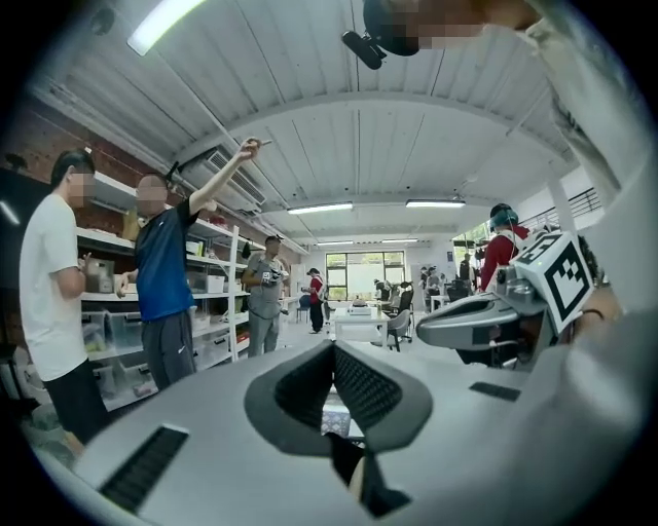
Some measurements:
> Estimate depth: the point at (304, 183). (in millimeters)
2539 millimeters, roughly.
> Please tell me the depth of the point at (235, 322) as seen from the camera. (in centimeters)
Roughly 201 centimeters.
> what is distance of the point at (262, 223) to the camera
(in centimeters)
330 centimeters.
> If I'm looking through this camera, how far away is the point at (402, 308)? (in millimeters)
It's roughly 2516 millimeters from the lens.
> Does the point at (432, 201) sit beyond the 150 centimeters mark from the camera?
yep
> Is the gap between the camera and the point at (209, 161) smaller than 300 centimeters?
yep
